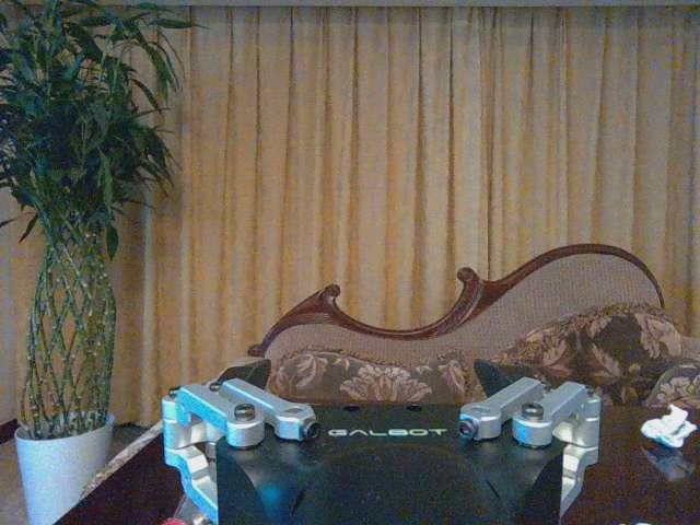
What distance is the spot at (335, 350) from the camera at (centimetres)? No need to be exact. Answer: 159
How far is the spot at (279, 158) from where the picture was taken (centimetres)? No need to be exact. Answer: 232
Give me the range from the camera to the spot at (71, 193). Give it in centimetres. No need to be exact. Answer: 161
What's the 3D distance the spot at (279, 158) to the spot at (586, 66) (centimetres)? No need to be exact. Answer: 171
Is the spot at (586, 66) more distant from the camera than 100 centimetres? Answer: Yep.
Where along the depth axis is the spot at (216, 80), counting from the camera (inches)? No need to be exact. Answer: 91
